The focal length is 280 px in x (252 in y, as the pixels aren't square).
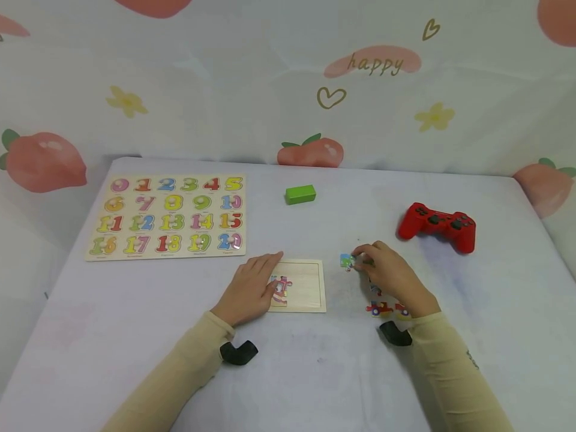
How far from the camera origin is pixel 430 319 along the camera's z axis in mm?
415

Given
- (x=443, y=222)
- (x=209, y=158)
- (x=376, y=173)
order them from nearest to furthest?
(x=443, y=222) < (x=209, y=158) < (x=376, y=173)

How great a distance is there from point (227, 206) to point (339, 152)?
28.8cm

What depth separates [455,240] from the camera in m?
0.578

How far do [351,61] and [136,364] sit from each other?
24.92 inches

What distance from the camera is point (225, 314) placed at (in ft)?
1.448

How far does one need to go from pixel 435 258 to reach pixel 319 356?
1.048 feet

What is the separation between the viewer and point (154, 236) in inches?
21.56

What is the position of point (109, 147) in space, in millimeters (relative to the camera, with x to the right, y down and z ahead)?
(-394, -167, 612)

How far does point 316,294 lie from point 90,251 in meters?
0.433

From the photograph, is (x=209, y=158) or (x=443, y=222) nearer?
(x=443, y=222)

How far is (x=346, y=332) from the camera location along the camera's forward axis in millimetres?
482

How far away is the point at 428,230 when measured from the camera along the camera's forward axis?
0.584 m

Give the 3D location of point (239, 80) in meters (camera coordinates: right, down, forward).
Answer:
(-0.084, -0.262, 0.484)

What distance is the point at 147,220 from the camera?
566 millimetres

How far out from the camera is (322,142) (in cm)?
61.4

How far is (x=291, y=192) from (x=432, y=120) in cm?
33.3

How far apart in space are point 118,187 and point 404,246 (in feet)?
2.050

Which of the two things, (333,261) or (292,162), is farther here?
(292,162)

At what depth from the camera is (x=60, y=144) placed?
0.577 meters

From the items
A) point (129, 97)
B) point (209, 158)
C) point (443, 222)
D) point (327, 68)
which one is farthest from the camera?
point (209, 158)

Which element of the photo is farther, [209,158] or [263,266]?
[209,158]

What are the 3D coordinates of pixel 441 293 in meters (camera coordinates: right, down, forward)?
(0.292, 0.163, 0.537)
